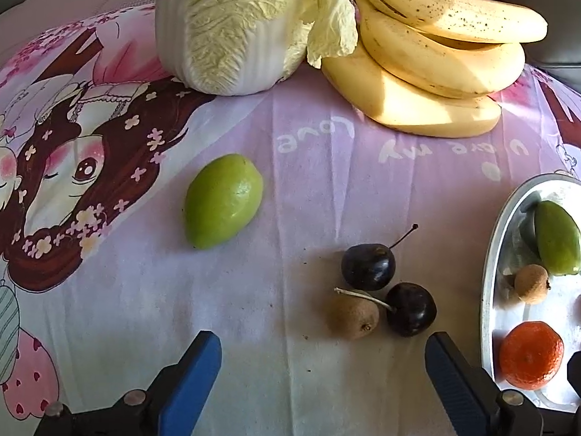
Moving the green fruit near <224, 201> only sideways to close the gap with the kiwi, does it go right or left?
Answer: right
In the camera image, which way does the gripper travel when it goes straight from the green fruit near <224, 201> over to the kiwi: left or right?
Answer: right
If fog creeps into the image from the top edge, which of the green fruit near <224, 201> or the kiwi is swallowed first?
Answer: the green fruit
